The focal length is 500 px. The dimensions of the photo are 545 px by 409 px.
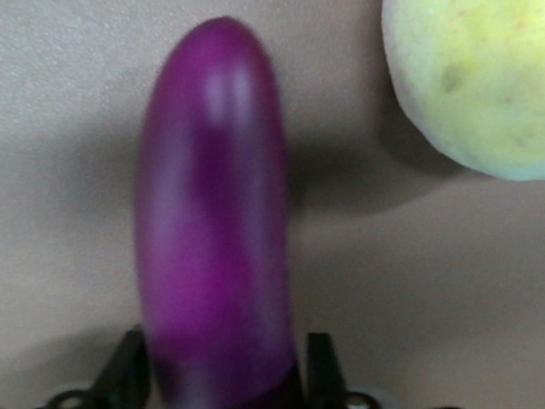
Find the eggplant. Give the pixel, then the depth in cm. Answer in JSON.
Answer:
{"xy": [213, 241], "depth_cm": 11.8}

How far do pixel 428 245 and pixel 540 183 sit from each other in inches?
1.81

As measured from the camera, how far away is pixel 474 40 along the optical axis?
0.103 metres

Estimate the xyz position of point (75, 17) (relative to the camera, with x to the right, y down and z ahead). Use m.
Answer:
(-0.055, -0.052, 0.134)

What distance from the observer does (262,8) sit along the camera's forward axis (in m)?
0.143

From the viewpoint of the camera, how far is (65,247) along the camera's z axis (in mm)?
146

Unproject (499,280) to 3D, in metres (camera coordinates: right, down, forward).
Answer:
(0.079, 0.026, 0.179)

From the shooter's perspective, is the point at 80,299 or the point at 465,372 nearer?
the point at 80,299

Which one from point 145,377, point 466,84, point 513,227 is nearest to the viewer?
point 466,84

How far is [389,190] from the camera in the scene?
16.4cm

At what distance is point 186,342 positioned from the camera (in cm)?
12.5

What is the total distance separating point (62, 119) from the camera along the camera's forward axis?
13.9cm

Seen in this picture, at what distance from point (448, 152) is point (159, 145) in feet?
0.240

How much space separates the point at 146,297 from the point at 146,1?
8.2 cm

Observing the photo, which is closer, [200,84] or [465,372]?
[200,84]

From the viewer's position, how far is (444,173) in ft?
0.550

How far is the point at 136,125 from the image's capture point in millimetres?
145

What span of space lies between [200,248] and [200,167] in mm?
19
